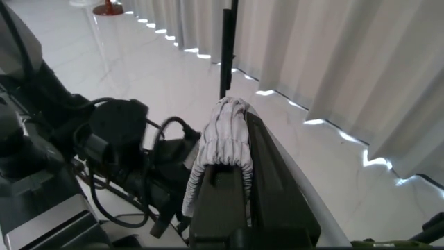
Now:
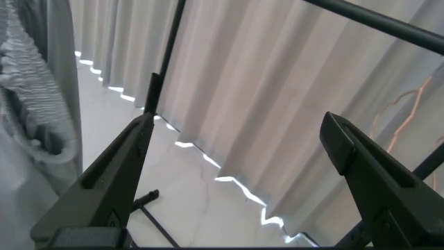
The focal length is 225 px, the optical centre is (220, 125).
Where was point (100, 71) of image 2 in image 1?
[174, 37]
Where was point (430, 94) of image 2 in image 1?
out of view
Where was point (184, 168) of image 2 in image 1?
[268, 116]
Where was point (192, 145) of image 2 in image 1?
[273, 92]
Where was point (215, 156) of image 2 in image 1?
[301, 100]
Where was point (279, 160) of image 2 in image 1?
[383, 92]
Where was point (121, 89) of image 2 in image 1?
[196, 50]
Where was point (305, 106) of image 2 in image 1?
[423, 12]
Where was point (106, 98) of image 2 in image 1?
[184, 62]
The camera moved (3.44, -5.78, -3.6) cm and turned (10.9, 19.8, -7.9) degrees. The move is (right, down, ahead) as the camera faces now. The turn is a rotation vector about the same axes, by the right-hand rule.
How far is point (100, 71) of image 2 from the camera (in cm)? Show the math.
Same point in image 1: (174, 37)
Lens distortion: small
Corrected for the turn = (174, 37) rotated by (-10.9, -19.8, 7.9) degrees = (100, 64)
Shift in y = 64 - 71 = -7 px, too small to triangulate
Depth ≈ 213.2 cm
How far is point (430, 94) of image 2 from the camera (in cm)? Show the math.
Same point in image 1: out of view, so can't triangulate
Depth ≈ 86.8 cm
